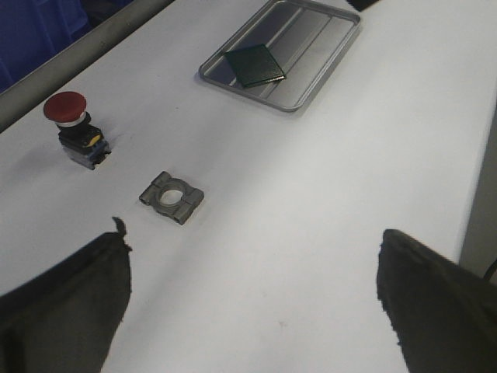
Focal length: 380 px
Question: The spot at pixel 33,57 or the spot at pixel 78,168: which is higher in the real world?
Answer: the spot at pixel 33,57

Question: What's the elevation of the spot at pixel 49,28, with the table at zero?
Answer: roughly 7 cm

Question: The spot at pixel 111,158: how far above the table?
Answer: roughly 0 cm

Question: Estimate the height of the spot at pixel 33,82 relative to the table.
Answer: roughly 2 cm

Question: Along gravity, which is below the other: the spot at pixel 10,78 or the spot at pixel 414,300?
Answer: the spot at pixel 10,78

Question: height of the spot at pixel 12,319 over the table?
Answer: roughly 25 cm

